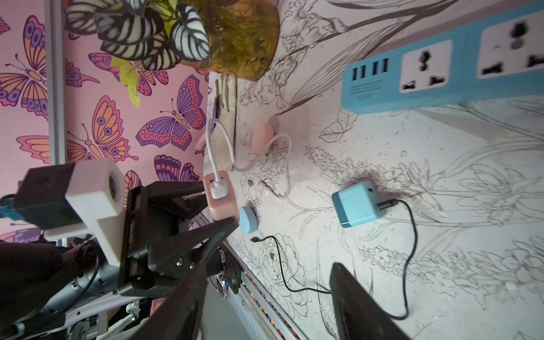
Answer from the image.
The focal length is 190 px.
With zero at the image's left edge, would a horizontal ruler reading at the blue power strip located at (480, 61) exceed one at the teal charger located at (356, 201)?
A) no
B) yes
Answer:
B
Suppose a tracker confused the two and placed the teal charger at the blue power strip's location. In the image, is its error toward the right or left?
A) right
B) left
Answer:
A
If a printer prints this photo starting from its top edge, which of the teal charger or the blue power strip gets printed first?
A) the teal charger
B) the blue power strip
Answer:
B
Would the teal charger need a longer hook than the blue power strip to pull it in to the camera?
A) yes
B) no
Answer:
A
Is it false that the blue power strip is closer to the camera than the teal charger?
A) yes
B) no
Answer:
B
